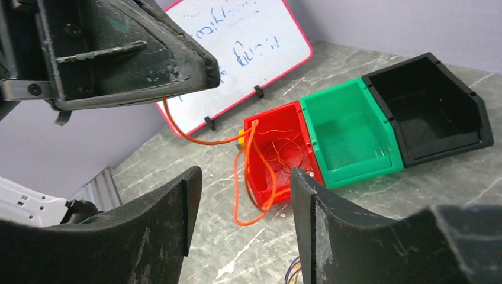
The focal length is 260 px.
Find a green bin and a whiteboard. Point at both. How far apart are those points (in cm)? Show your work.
Green bin: pixel (354, 143), depth ≈ 48.4 cm
Whiteboard: pixel (248, 32), depth ≈ 64.9 cm
Gap across the image ≈ 34.8 cm
Depth gap = 64.9 − 48.4 = 16.5 cm
Straight-line distance = √(gap across the image² + depth gap²) = √(34.8² + 16.5²) = 38.5 cm
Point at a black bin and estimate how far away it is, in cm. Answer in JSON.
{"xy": [433, 107], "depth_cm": 46.5}
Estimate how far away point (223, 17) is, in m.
0.646
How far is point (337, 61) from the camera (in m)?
0.662
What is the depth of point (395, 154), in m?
0.386
